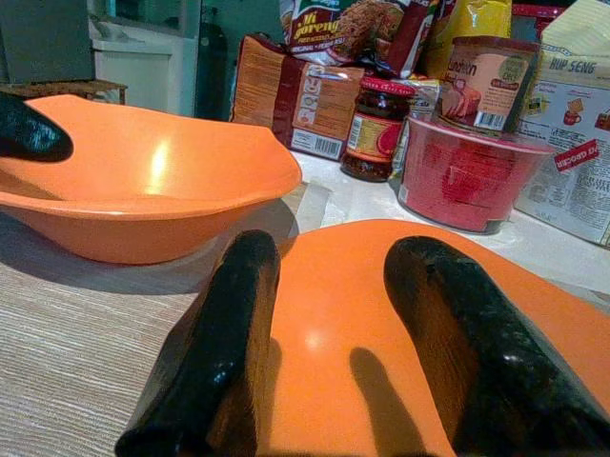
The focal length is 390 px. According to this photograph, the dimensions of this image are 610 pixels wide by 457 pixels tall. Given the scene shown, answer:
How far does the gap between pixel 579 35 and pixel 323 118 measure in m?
0.27

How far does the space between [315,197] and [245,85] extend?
0.22 meters

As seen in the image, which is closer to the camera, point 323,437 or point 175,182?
point 323,437

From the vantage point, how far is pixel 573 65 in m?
0.36

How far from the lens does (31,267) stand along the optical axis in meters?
0.18

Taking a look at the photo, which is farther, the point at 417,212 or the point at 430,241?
the point at 417,212

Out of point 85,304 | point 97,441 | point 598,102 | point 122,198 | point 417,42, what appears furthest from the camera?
point 417,42

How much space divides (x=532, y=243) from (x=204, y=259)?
298 millimetres

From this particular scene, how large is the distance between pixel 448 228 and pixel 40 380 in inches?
12.29

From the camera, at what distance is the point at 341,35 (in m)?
0.43

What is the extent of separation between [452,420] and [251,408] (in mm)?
38

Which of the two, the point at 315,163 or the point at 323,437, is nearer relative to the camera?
the point at 323,437

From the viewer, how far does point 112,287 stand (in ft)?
0.59

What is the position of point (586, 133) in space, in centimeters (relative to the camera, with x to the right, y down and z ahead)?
(26.9, -8.5, 36.3)

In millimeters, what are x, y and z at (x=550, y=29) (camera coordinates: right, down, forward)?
(257, -202, 400)

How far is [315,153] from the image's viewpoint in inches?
19.40

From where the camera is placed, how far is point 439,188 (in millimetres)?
337

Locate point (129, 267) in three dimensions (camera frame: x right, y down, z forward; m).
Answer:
(-0.090, 0.023, 0.196)

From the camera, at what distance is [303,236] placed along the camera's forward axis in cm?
23.4

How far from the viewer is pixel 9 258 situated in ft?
0.60

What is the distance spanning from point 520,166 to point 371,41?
231mm

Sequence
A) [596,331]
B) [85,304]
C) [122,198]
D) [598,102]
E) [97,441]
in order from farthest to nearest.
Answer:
[598,102]
[122,198]
[596,331]
[85,304]
[97,441]

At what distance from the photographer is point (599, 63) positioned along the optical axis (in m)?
0.35
